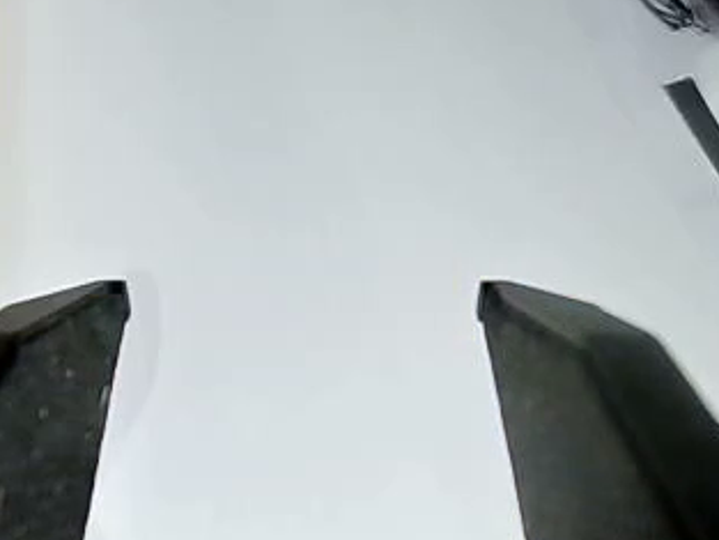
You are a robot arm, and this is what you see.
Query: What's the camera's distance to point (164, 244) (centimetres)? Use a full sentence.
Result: Point (164, 244) has a depth from the camera of 18.3 cm.
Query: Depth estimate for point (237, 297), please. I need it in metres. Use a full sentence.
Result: The camera sees point (237, 297) at a depth of 0.192 m.
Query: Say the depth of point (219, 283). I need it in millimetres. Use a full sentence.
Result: Point (219, 283) is at a depth of 190 mm.
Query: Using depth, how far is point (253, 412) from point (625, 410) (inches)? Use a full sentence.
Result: The direct distance between point (253, 412) and point (625, 410) works out to 5.0 in.
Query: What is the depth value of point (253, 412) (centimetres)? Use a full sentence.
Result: The range from the camera to point (253, 412) is 18.0 cm.
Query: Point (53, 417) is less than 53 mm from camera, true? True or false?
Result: False
